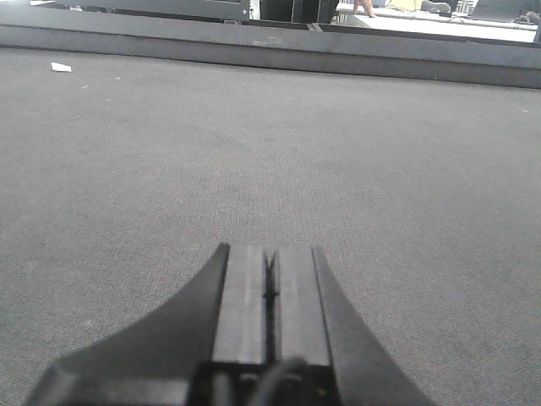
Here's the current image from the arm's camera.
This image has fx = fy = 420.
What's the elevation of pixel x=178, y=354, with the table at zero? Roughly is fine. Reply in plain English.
Measured up from the table, pixel x=178, y=354 is at 142 mm.
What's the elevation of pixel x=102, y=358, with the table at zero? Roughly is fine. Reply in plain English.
Relative to the table, the height of pixel x=102, y=358 is 142 mm.
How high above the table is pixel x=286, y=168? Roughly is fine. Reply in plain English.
Measured up from the table, pixel x=286, y=168 is at 0 mm.
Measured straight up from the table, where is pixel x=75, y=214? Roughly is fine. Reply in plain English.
Measured up from the table, pixel x=75, y=214 is at 0 mm.
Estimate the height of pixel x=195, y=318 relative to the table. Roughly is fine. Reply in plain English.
Measured up from the table, pixel x=195, y=318 is at 138 mm.
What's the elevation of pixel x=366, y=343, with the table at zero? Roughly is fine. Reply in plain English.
Relative to the table, the height of pixel x=366, y=343 is 138 mm.
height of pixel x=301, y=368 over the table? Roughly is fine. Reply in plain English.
Relative to the table, the height of pixel x=301, y=368 is 138 mm.
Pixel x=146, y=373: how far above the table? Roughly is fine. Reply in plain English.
Pixel x=146, y=373 is 145 mm above the table.
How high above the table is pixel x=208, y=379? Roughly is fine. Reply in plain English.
Pixel x=208, y=379 is 138 mm above the table.
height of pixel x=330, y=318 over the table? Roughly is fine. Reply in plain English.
Measured up from the table, pixel x=330, y=318 is at 136 mm.
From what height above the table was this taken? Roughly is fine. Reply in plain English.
The camera is 199 mm above the table.
